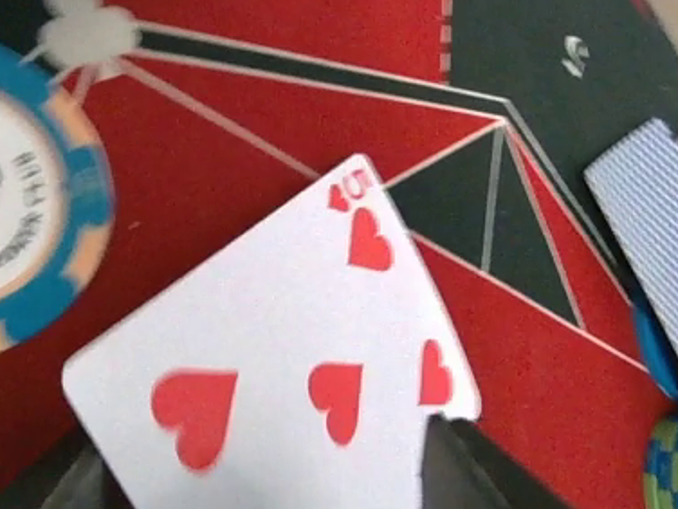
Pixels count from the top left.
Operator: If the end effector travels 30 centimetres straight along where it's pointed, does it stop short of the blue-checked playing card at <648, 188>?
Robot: No.
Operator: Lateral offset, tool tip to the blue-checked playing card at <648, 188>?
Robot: 11.3 centimetres right.
